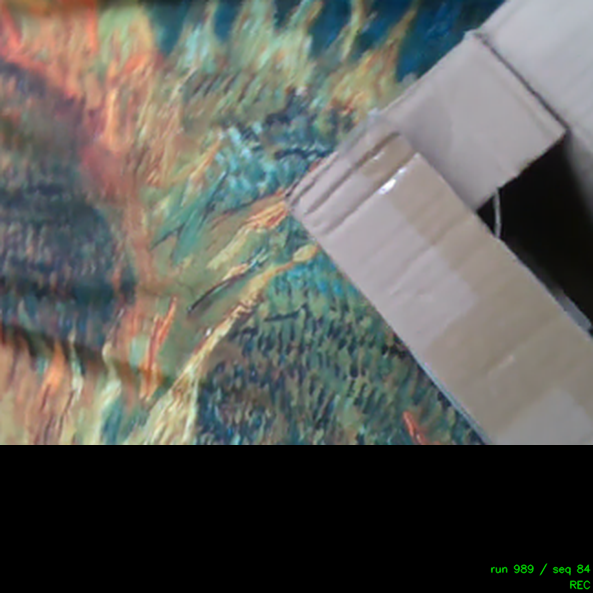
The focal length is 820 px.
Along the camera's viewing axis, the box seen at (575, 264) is 18 inches out.
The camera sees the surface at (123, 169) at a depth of 19 inches.
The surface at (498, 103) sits 13 inches from the camera.
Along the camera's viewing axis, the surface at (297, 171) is 19 inches out.
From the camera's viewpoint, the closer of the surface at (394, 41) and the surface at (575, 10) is the surface at (575, 10).
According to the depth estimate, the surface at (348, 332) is 19 inches from the camera.
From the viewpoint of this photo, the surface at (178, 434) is 19 inches away.
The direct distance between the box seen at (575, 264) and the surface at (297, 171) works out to 7 inches.
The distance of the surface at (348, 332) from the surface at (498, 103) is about 7 inches.
